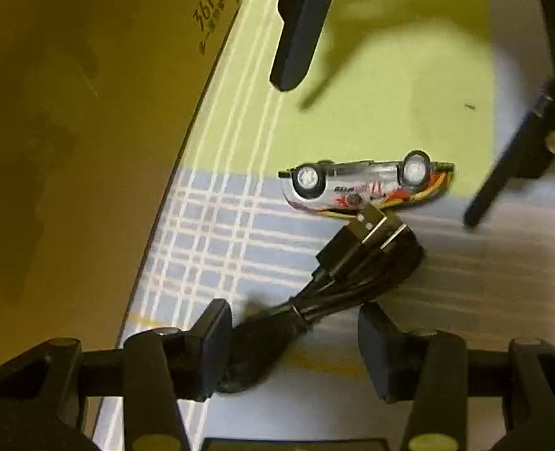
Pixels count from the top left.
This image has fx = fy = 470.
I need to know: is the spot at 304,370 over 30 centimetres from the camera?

No

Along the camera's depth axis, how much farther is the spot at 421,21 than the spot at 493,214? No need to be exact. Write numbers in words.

Four centimetres

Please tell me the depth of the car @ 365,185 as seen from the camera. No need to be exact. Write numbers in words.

Seventeen centimetres

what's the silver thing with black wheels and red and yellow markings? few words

a toy car

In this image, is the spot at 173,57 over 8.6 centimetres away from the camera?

Yes

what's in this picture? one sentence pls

A toy car on its side and a bundled black USB cable lie on a checked cloth beside a brown cardboard box, with black gripper parts around the edges.

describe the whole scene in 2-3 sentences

A close-up view of a surface covered with a pale blue and yellow-green cloth with white line checks. A silver toy car with red and yellow markings lies near a tied-up black USB cable, and a brown cardboard box fills the left side. Black gripper parts poke in from the top, right and bottom edges.

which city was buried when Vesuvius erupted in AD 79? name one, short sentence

Pompeii was buried by the eruption of Vesuvius in AD 79.

